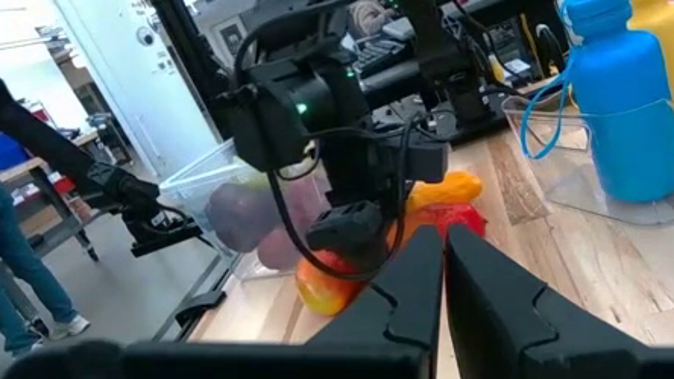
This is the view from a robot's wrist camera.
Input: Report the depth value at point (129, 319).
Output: 283.0 centimeters
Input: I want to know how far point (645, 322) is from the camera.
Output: 29.1 centimeters
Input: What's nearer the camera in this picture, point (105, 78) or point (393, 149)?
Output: point (393, 149)
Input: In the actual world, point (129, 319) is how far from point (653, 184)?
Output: 289.4 centimeters
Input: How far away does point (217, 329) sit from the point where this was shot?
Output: 55.1 centimeters
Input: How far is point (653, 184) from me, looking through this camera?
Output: 37.6 centimeters
